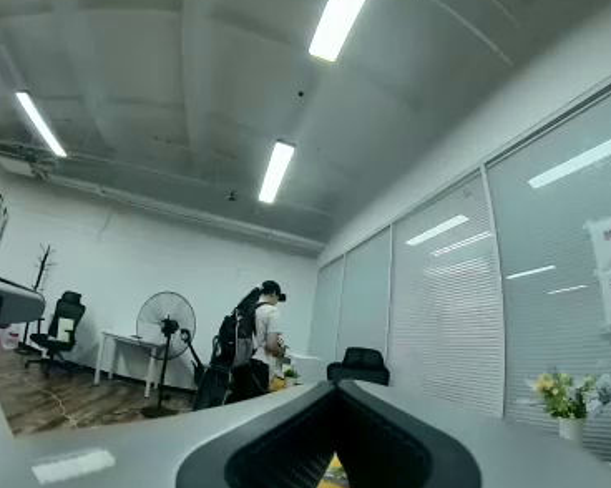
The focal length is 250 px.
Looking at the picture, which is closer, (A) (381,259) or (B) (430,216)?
(B) (430,216)

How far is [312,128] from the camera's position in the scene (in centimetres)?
299.7

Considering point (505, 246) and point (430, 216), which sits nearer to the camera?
point (505, 246)

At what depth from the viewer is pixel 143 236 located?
367.0cm

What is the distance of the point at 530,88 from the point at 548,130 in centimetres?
38.8

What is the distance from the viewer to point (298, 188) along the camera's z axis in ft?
13.59

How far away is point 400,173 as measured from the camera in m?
2.43

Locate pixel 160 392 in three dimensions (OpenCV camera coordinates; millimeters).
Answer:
(-1690, 1631, 2408)

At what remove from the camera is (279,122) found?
120.14 inches

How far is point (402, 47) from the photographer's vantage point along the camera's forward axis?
183.5 cm

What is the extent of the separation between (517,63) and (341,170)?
2551 millimetres

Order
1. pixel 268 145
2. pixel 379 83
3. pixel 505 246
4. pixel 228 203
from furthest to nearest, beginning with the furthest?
pixel 228 203 > pixel 268 145 > pixel 379 83 > pixel 505 246

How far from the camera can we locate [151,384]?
2852 millimetres

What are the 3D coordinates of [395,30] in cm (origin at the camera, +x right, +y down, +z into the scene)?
(71.4, -187.1, 172.3)

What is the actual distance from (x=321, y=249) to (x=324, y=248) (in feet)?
0.26

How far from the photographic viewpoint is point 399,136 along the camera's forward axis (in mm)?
2654

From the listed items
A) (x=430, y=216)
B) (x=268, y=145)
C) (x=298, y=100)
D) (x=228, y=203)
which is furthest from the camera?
(x=228, y=203)

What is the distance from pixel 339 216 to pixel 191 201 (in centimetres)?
245.6

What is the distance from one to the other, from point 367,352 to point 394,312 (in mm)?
428

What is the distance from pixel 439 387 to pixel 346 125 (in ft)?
9.25

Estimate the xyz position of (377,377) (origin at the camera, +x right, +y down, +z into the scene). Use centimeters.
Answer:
(54.2, 104.0, 172.6)

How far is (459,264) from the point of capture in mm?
1441

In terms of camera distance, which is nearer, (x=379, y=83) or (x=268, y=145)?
(x=379, y=83)
